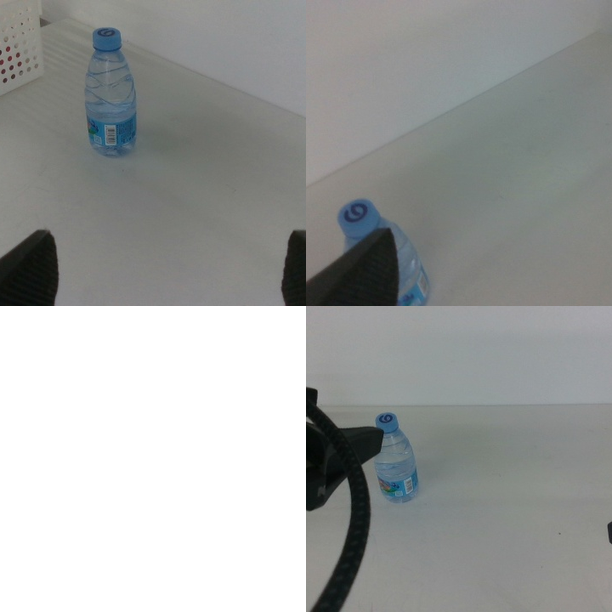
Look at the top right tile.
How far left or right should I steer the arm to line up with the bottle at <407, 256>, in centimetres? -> Roughly 10.0 cm to the left for the bottle at <407, 256>.
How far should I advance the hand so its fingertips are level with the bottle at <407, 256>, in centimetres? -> 22.2 cm more.
